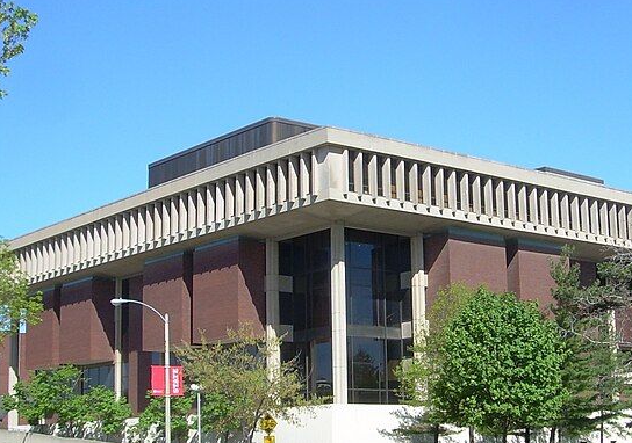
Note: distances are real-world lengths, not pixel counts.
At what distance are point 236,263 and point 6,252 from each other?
65.0ft

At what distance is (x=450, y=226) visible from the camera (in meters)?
64.4

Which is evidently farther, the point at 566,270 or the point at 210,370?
the point at 566,270

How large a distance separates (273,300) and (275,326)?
1603mm

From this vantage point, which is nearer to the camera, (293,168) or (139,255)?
(293,168)

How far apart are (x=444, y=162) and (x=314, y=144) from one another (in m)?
8.84

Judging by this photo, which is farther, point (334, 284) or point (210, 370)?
point (334, 284)

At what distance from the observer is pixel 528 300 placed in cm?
6058

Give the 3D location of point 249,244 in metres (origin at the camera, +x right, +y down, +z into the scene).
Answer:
(-4.17, 1.41, 66.94)

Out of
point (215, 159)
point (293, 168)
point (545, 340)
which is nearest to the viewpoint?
point (545, 340)

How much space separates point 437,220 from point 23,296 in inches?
1001

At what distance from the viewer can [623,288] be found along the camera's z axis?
38666 millimetres

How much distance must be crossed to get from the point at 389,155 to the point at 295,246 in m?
9.70

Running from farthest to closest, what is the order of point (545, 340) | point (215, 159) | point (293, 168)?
point (215, 159)
point (293, 168)
point (545, 340)

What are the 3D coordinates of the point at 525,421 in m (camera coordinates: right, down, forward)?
(9.75, 9.31, 49.46)

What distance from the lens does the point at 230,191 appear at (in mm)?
65869

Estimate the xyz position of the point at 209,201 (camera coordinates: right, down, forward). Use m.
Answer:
(-6.67, -1.28, 67.36)

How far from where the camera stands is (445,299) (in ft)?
195

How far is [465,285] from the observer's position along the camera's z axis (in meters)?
61.6

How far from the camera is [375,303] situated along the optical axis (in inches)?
2548

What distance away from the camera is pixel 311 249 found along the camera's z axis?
6575 centimetres

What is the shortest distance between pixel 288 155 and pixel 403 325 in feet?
41.9

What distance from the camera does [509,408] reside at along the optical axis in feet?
159
